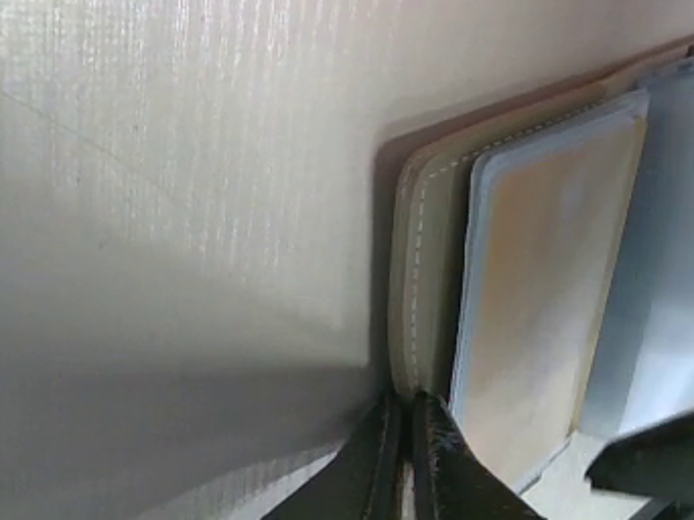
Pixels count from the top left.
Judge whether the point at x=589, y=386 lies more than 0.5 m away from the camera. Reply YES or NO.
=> NO
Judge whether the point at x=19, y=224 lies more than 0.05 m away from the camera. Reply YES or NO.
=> YES
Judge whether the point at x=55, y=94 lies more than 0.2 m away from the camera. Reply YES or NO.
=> NO
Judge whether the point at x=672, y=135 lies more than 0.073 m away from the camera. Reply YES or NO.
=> YES
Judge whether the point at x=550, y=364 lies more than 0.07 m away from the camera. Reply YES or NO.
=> YES
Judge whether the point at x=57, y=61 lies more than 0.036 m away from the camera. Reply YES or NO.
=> YES
